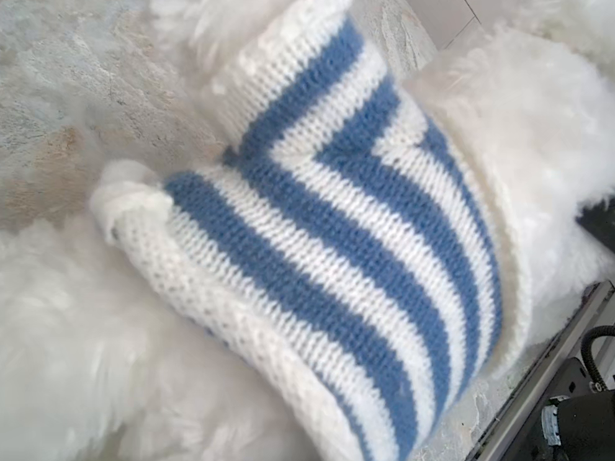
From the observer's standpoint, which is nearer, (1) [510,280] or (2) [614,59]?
(1) [510,280]

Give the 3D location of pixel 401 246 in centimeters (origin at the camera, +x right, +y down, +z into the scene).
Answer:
(1.9, 0.3, 8.7)

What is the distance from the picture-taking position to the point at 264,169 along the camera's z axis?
0.288 feet

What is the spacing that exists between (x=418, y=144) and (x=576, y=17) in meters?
0.082

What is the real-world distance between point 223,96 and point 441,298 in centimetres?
6.2

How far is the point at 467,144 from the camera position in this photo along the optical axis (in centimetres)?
11.7

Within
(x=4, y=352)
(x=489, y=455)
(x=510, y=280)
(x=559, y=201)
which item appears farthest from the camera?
(x=489, y=455)

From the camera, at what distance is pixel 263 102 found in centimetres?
8.6

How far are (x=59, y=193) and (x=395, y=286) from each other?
23.6 centimetres

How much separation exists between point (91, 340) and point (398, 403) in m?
0.066

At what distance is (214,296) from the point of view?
0.257 feet

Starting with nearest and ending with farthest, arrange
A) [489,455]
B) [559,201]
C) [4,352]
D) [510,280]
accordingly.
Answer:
1. [4,352]
2. [510,280]
3. [559,201]
4. [489,455]

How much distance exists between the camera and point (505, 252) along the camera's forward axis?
10.7 cm

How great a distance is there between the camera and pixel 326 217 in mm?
84

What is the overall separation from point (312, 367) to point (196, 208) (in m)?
0.038

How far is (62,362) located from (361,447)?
0.210 ft

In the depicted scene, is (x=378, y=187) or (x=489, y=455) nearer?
(x=378, y=187)

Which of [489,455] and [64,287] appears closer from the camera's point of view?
[64,287]

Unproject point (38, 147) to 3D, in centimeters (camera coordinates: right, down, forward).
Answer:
(-16.3, -4.7, 25.6)

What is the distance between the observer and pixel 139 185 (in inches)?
3.46

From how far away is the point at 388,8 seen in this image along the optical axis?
2.006ft

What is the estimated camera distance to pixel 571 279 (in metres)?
0.157

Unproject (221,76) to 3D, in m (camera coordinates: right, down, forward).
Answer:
(-0.018, -0.029, 0.088)
